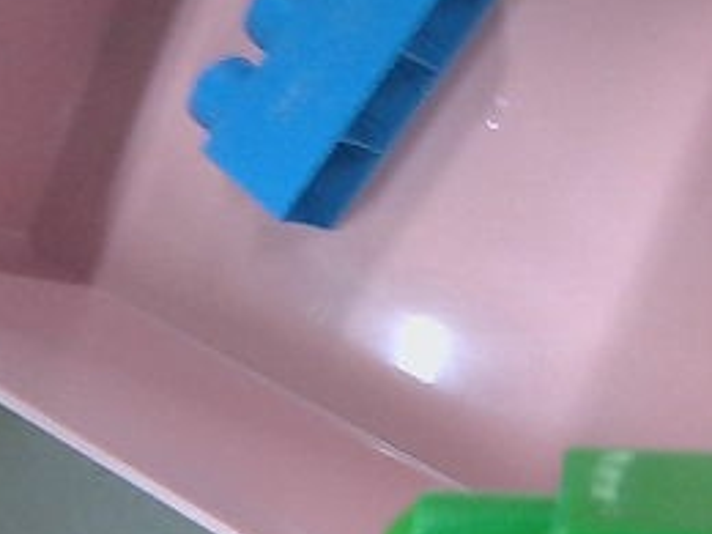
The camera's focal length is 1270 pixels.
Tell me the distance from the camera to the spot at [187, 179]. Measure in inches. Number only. 17.3
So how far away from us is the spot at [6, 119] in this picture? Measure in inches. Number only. 17.5
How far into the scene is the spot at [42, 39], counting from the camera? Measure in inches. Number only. 17.4
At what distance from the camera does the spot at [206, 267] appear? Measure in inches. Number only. 17.1
